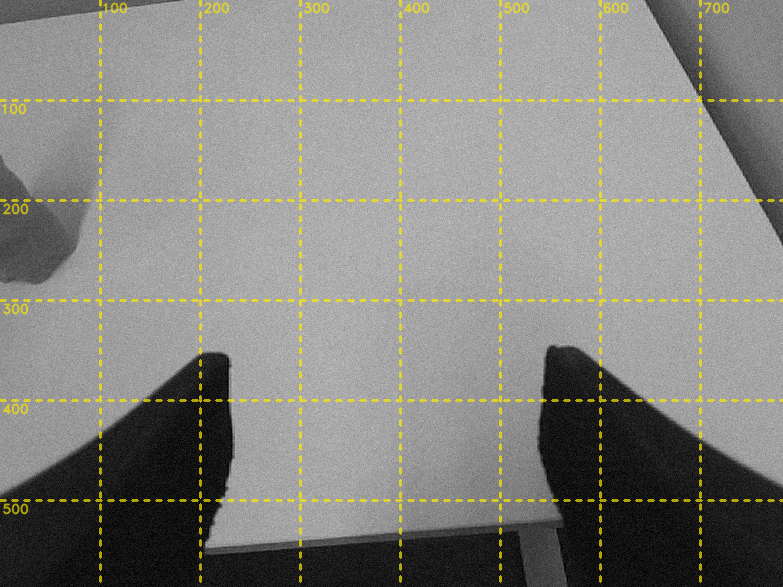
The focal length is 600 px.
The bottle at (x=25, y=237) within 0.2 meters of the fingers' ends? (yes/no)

No

